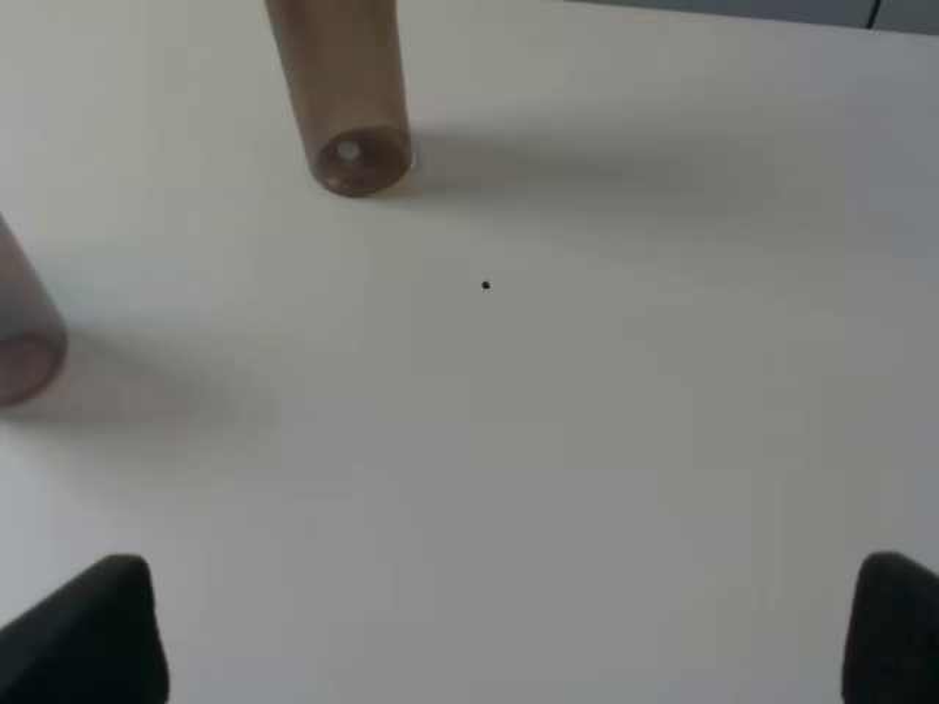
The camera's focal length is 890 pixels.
Along the approach vector, what's the offset from the TCP to the point located at (346,101)? Give it in centimetres.
37.5 cm
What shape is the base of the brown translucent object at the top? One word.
Round
Give the vertical distance between the gripper's pointing direction and the point located at (346,101) in the hand-mounted camera view. Give it in centimetres.
up by 1.5 cm
Does the point located at (346,101) appear on the left or right relative to the tool tip?
left
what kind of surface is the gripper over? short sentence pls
It's over a smooth, plain, whitish surface that looks like a tabletop.
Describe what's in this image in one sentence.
Two brownish, translucent cup-like objects stand on a pale tabletop, partly cut off by the frame, with a tiny dark speck on the table and dark gripper fingers at the bottom corners.
